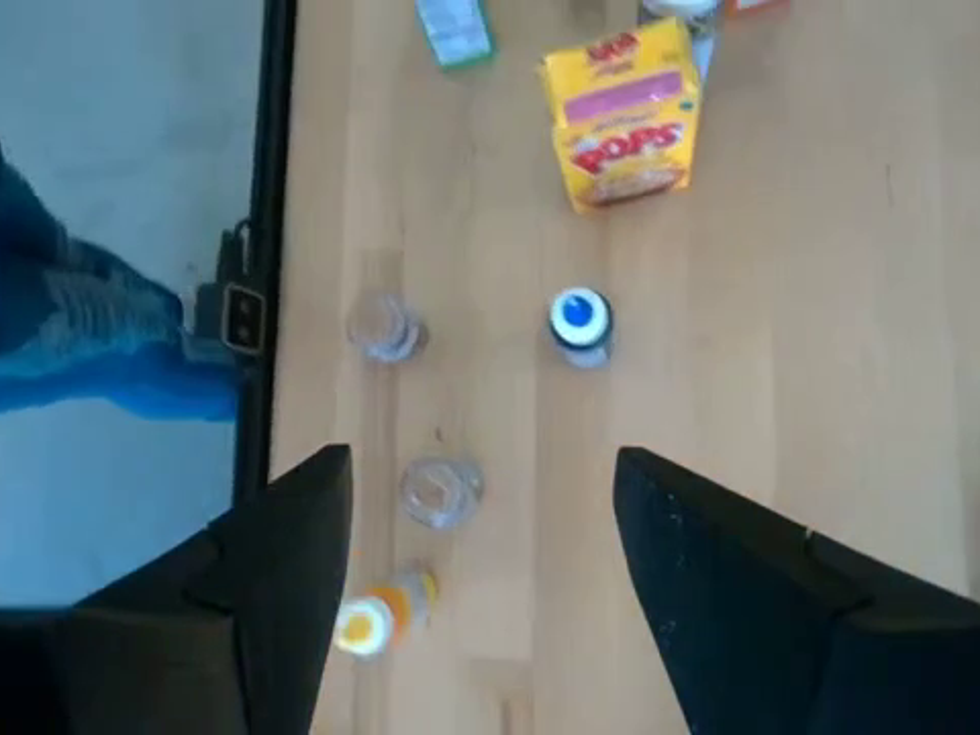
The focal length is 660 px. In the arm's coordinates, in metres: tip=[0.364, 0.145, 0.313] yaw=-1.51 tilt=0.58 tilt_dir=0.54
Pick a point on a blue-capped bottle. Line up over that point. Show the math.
Blue-capped bottle: at (580, 323)
Spot straight below the gripper: (596, 466)
Error right in the picture ~ 0.000 m
Error up in the picture ~ 0.071 m
Picture right, in the arm's axes = (cos(yaw), sin(yaw)) = (cos(-1.51), sin(-1.51)) = (0.061, -0.998)
Picture up, in the arm's axes = (-sin(yaw), cos(yaw)) = (0.998, 0.061)
Move = error right * picture right + error up * picture up = 0.000 * (0.061, -0.998) + 0.071 * (0.998, 0.061) = (0.071, 0.004) m
Target = tip + move = (0.364, 0.145) + (0.071, 0.004) = (0.435, 0.149) m
Distance to move = sqrt(0.071**2 + 0.004**2) = 0.071 m
Lined up already (within 0.02 m)? 0.071 >= 0.02, so no
